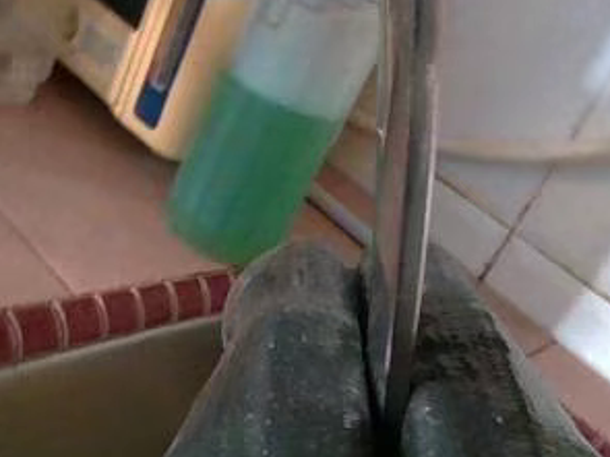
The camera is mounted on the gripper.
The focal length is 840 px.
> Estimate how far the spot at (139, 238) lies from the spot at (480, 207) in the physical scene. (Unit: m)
about 0.213 m
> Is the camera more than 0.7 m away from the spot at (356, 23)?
no
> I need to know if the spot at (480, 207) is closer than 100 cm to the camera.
yes
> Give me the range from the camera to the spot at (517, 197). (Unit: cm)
about 47.0 cm
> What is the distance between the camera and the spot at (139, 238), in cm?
about 36.0 cm
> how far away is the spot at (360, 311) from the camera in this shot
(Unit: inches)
about 2.9 in
